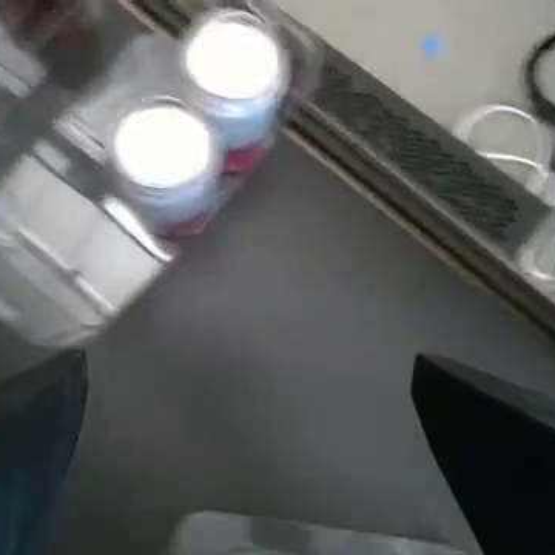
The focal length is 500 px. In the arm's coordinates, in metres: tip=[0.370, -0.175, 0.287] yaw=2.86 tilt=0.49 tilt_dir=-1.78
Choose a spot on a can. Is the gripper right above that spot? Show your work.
Can: at (232, 53)
Going straight down, the gripper lands at: (234, 352)
Error right in the image ≈ -0.003 m
Error up in the image ≈ 0.175 m
Image right, in the arm's axes = (cos(yaw), sin(yaw)) = (cos(2.86), sin(2.86)) = (-0.961, 0.278)
Image up, in the arm's axes = (-sin(yaw), cos(yaw)) = (-0.278, -0.961)
Move = error right · image right + error up · image up = -0.003 · (-0.961, 0.278) + 0.175 · (-0.278, -0.961) = (-0.046, -0.169) m
Target = tip + move = (0.370, -0.175) + (-0.046, -0.169) = (0.324, -0.344) m
Distance to move = √((-0.046)² + (-0.169)²) = 0.175 m
Lined up (within 0.02 m)? 0.175 ≥ 0.02, so no
